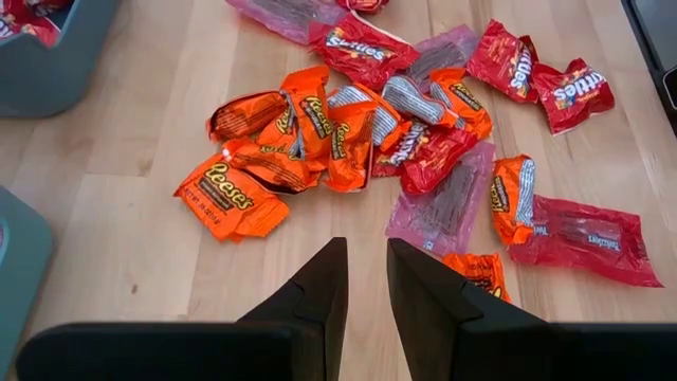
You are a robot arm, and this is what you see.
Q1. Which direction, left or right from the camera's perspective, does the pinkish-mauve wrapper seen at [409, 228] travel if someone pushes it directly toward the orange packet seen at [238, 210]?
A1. left

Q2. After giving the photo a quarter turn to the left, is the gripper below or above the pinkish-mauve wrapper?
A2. below

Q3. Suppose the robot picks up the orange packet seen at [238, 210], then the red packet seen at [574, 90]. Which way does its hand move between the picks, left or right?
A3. right

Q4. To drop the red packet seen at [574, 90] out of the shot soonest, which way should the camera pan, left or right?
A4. left

